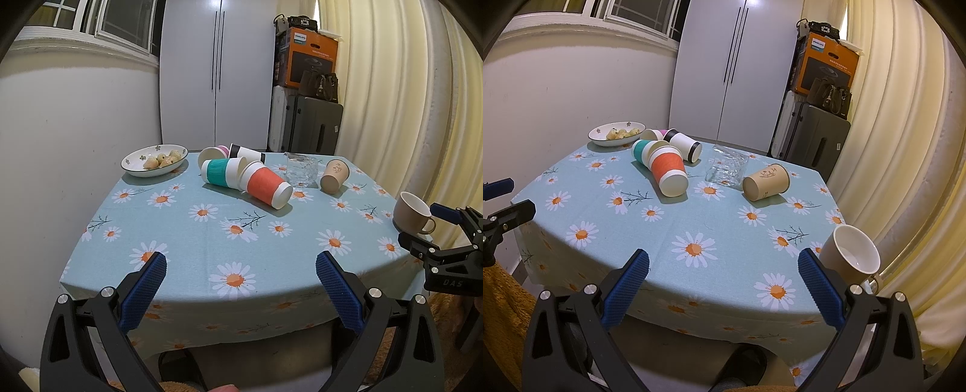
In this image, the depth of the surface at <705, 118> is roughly 1.587 m.
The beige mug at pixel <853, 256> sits 0.255 m from the camera.
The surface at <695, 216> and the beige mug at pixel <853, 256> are 0.291 m apart.
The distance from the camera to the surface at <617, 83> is 0.781 m.
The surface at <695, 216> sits 0.316 m from the camera.
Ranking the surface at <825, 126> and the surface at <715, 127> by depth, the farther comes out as the surface at <715, 127>.
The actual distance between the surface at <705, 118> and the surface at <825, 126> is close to 1.046 m.
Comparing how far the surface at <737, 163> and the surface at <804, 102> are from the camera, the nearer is the surface at <737, 163>.
